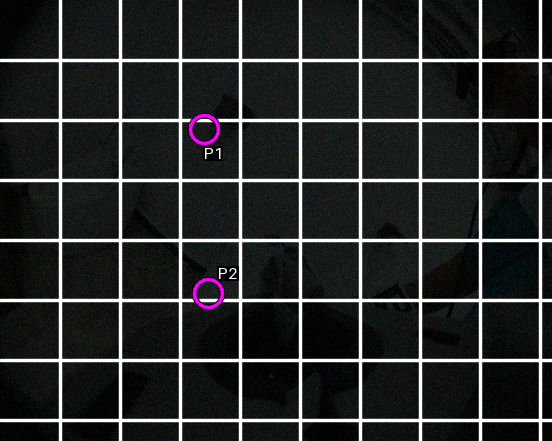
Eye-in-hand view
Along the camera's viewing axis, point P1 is 0.701 m out.
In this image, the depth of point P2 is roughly 0.513 m.
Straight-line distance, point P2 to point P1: 0.850 m.
